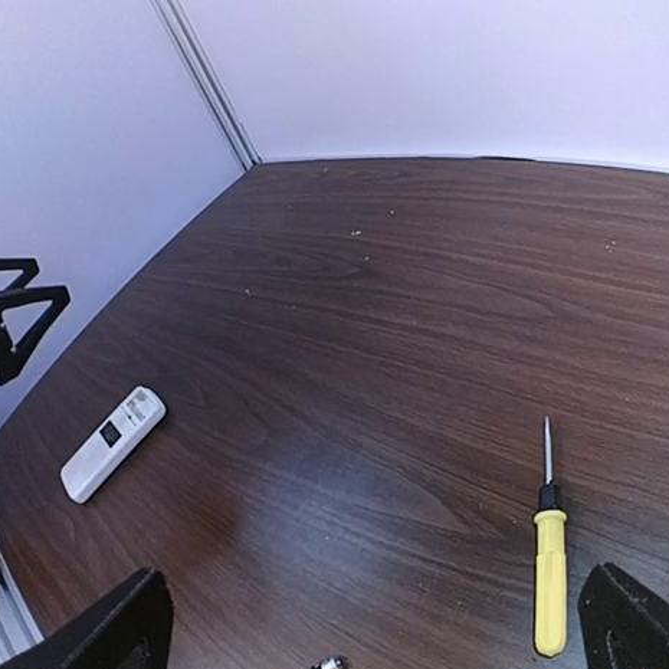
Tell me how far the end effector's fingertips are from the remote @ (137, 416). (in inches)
16.2in
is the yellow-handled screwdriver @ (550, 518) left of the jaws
Nope
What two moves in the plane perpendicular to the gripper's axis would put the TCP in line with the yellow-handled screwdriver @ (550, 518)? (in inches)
Right: 3.9in, down: 4.1in
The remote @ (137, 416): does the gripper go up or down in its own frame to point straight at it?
Down
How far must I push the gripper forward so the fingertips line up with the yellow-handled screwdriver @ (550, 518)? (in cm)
12.8cm
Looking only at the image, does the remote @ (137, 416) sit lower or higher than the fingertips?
Higher
